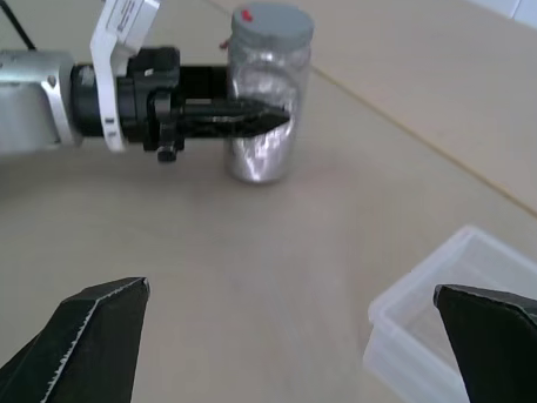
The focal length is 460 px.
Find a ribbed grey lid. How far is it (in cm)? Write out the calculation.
Pixel: (280, 27)
Opposite edges: (231, 22), (313, 31)
Size in the image = √((313 − 231)² + (31 − 22)²) = 82 px
Real size ≈ 5.2 cm
Distance from the camera = focal length × real size ÷ size in the image = 460 × 5.2 ÷ 82 = 29.2 cm
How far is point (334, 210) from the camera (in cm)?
35.4
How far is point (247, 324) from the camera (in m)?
0.274
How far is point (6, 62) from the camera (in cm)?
27.2
